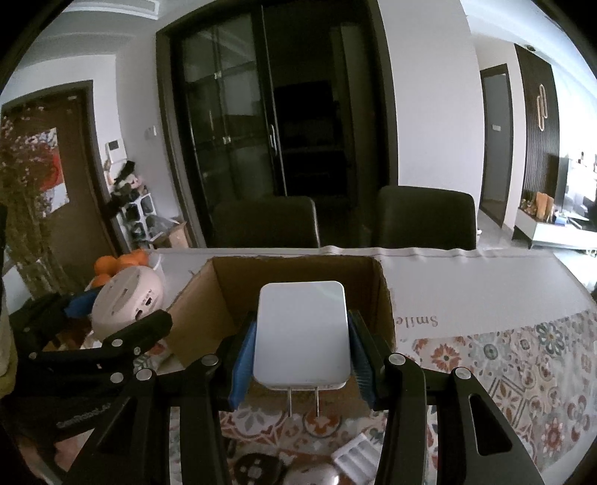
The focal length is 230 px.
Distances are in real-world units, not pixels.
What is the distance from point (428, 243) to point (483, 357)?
48.4 cm

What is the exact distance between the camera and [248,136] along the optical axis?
53.15 inches

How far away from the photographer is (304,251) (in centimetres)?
60.2

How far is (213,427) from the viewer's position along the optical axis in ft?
0.150

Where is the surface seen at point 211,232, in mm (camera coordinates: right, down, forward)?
(-748, -205, 1799)

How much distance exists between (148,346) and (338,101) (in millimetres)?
1574

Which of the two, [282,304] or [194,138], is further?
[194,138]

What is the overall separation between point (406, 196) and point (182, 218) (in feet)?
5.342

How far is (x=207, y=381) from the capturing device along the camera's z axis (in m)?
0.062

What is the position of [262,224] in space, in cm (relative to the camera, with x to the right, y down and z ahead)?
(-12.1, -9.9, 68.8)

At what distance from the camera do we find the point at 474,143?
96.6cm

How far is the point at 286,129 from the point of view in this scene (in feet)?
4.341

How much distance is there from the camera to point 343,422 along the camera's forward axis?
229 millimetres

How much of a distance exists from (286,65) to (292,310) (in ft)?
5.186

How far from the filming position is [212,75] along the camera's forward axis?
1.124 meters

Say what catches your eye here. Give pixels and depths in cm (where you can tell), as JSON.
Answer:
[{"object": "round remote", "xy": [258, 468]}, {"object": "white plug adapter", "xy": [303, 331], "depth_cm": 9.8}]

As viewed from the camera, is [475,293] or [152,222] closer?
[475,293]
